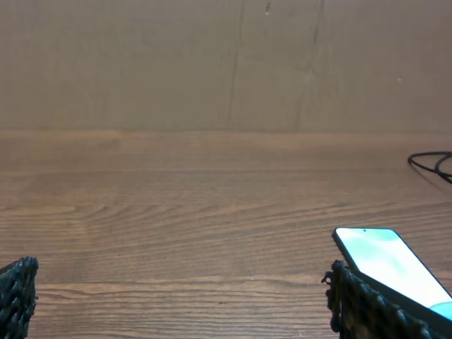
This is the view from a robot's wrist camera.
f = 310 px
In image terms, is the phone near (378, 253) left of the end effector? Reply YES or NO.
NO
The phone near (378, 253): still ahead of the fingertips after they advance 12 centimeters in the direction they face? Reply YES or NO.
YES
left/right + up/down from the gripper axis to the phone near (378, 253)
20.8 centimeters to the right, 15.4 centimeters down
